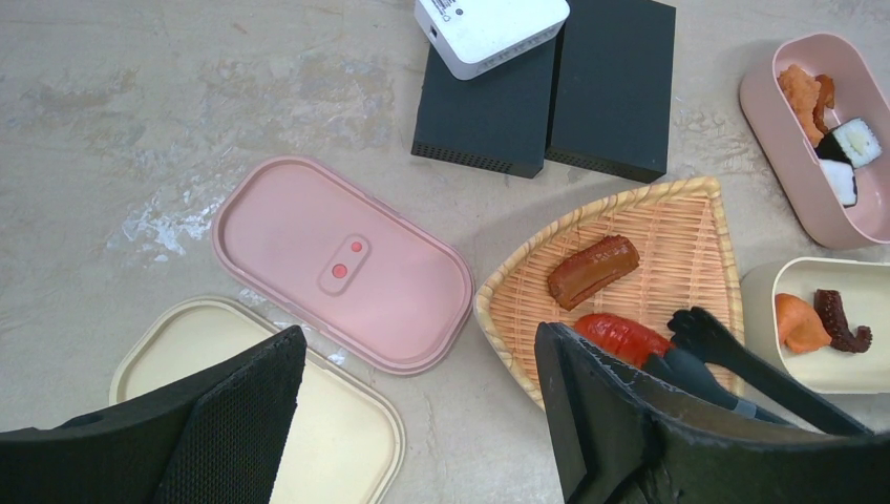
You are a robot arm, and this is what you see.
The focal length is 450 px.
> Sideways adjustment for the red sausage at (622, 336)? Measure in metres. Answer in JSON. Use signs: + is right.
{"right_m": 0.127}
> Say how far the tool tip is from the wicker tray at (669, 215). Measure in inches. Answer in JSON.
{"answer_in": 10.9}
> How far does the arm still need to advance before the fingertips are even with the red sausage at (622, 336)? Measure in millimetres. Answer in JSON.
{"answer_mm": 86}
